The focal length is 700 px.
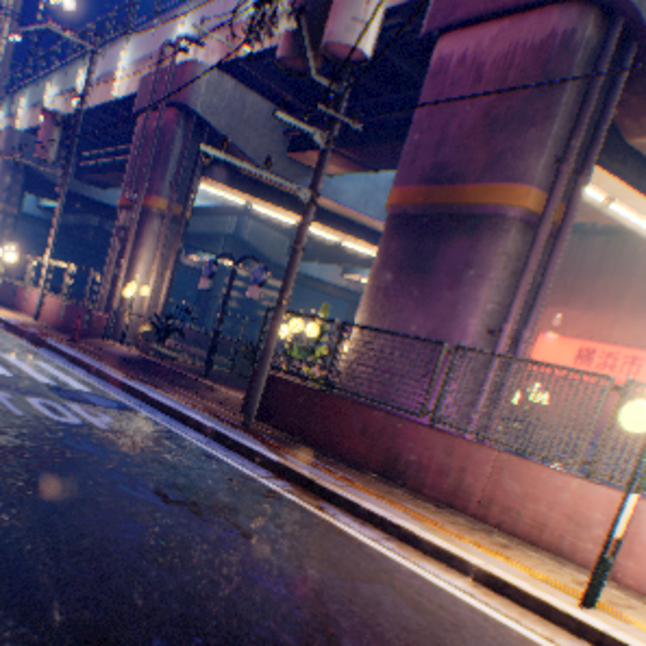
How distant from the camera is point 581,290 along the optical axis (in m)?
31.4

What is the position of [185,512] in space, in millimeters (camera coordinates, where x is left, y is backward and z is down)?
(1350, -6569, 1873)

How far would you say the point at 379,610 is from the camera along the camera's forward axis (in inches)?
215

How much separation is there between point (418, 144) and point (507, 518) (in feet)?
26.5

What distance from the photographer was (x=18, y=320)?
75.7ft

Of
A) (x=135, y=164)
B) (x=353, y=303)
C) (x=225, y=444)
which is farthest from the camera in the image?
(x=353, y=303)

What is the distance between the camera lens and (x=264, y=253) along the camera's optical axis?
5223cm

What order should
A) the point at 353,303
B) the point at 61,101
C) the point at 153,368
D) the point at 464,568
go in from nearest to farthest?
the point at 464,568
the point at 153,368
the point at 61,101
the point at 353,303

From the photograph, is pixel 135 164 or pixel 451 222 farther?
pixel 135 164

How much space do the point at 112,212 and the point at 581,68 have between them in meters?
37.6

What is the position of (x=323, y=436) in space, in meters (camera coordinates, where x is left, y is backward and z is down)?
(0.03, -12.32, 2.04)

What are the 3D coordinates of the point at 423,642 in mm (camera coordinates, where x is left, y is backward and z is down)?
(-751, -5039, 2393)

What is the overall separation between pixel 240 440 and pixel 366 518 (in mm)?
3089

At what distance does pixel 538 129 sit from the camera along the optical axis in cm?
1301

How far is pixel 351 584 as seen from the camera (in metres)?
5.92

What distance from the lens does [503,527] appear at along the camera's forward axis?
30.7ft

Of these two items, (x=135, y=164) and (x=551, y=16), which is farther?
(x=135, y=164)

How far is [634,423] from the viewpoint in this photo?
6496 millimetres

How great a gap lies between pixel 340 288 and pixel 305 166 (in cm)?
3126

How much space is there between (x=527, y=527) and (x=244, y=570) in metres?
4.95

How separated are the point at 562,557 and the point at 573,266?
81.6 ft

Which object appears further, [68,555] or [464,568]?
[464,568]

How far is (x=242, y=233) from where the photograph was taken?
50.9m
